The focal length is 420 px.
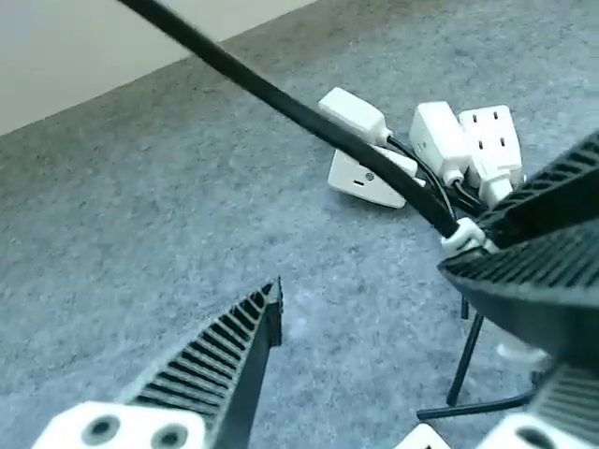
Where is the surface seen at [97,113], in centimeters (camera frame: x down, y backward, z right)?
(-10.9, -41.6, -19.8)

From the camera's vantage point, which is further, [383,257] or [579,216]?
[383,257]

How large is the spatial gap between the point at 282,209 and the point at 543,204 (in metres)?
0.211

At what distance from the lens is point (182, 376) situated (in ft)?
0.285

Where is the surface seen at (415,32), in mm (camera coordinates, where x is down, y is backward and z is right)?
(-166, -365, 99)

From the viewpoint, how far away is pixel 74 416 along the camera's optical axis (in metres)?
0.073

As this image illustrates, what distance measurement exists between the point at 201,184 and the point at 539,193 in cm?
26.8

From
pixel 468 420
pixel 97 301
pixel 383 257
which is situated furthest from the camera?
pixel 97 301

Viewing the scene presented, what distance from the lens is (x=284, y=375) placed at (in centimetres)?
23.2

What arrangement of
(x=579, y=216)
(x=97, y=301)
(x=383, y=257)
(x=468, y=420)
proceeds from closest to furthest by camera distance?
(x=579, y=216) → (x=468, y=420) → (x=383, y=257) → (x=97, y=301)

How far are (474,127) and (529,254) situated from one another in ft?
0.679

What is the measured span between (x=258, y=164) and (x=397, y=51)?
15.4cm

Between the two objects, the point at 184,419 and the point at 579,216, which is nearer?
the point at 184,419

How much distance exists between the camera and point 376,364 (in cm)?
22.3

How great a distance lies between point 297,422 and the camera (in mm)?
218

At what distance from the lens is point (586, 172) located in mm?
88

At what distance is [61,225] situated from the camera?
346 mm

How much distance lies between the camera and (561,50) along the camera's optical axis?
0.315 metres

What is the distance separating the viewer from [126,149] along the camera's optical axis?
1.238 ft

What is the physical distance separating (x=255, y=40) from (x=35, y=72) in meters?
0.221

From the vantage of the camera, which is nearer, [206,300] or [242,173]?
[206,300]

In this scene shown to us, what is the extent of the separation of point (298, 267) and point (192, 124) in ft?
0.597

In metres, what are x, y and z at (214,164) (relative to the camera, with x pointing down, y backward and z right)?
(-0.049, -0.339, -0.068)
